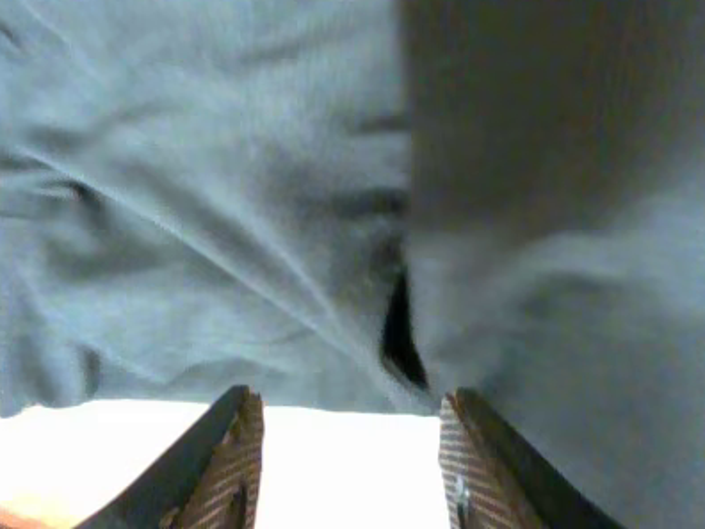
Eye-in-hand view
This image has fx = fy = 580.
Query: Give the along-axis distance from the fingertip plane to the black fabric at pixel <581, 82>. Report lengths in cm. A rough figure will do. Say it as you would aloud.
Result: eight centimetres
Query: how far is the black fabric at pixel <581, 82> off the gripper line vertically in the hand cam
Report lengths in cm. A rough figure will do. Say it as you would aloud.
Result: up: four centimetres
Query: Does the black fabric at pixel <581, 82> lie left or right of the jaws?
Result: right
